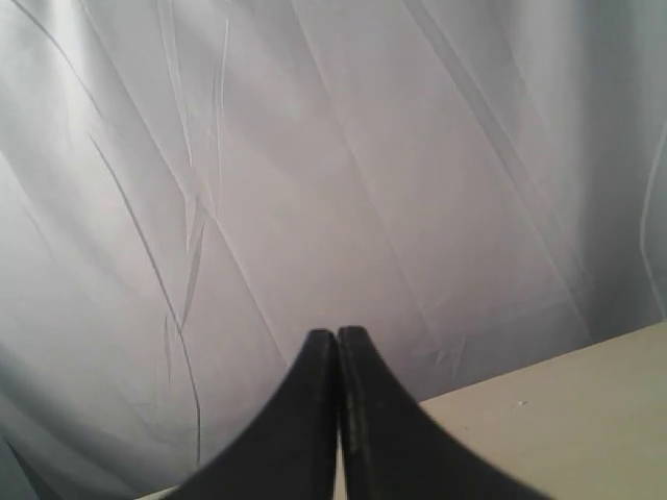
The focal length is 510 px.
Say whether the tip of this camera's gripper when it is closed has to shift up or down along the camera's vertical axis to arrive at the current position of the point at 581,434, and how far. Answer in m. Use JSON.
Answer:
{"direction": "down", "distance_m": 0.183}

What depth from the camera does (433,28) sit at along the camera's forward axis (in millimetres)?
721

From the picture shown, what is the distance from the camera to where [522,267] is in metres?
0.81

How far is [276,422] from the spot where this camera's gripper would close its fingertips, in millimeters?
43

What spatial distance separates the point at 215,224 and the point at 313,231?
6.27 inches

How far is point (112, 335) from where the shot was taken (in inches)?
36.19

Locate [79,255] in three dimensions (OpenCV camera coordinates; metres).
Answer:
(-0.425, 0.047, 0.871)

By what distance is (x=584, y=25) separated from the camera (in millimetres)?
706

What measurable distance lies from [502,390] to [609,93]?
1.439 feet

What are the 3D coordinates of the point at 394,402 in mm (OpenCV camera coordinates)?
(10, 28, 84)

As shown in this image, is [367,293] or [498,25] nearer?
[498,25]

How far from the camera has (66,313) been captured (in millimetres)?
916

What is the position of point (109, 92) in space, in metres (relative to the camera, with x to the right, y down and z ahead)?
(-0.335, -0.205, 0.780)

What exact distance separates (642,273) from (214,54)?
72.6 cm

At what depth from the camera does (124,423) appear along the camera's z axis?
97.8 centimetres

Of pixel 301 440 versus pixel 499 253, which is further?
pixel 499 253

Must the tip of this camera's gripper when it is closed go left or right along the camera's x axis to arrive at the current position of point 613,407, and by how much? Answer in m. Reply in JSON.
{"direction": "right", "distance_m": 0.304}

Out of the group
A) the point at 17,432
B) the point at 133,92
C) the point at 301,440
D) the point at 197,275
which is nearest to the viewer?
the point at 301,440

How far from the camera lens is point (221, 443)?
943mm

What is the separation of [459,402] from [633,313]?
34.0cm

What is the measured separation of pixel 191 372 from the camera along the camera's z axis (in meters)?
0.92

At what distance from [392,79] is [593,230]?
0.38 metres

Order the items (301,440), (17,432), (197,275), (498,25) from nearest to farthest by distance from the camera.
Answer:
(301,440), (498,25), (197,275), (17,432)

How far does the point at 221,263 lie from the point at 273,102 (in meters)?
0.28

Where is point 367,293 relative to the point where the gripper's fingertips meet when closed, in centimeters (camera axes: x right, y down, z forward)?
(5.6, 7.3, 71.9)

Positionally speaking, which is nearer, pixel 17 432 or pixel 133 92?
pixel 133 92

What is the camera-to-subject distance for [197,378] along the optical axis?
91.8 cm
